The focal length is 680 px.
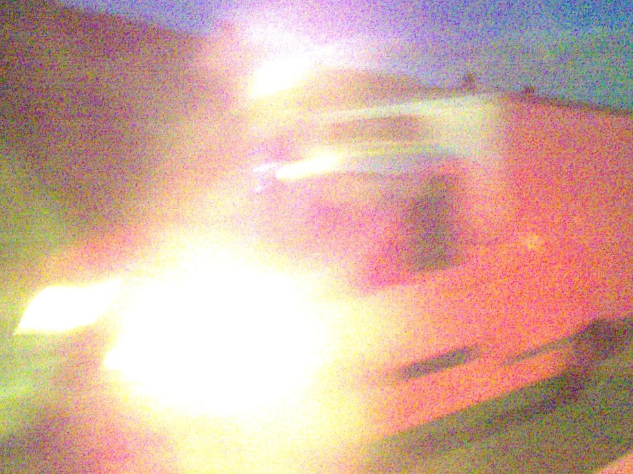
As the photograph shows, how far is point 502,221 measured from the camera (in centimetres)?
486

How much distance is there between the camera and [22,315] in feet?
28.8

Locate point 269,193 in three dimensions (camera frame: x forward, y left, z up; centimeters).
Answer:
(552, 39, 34)

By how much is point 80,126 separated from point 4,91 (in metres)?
2.35

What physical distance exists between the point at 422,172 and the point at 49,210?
1217 cm

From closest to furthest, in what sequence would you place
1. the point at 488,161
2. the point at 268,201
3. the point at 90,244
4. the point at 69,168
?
the point at 488,161, the point at 268,201, the point at 90,244, the point at 69,168

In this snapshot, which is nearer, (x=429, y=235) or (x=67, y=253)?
(x=429, y=235)

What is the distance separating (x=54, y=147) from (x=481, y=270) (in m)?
15.0

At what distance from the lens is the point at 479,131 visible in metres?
5.11

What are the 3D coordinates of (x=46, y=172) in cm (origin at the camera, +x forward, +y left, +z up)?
(1564, 642, 148)

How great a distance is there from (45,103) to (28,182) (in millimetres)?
3944

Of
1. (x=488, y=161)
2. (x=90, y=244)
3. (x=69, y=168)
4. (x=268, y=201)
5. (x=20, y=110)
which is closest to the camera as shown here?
(x=488, y=161)

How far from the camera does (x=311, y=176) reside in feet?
17.0

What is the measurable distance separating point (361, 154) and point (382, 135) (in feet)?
2.57

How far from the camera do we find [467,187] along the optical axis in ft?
16.9

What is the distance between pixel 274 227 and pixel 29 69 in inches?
723

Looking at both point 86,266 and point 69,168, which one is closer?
point 86,266

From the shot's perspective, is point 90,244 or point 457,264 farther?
point 90,244

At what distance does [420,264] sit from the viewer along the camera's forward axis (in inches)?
162

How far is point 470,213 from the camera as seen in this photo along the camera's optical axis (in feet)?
16.5

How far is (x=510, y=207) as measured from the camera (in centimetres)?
496

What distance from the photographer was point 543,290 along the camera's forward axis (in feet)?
16.6

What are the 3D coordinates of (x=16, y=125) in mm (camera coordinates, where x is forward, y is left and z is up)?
(17373, 7968, 2845)
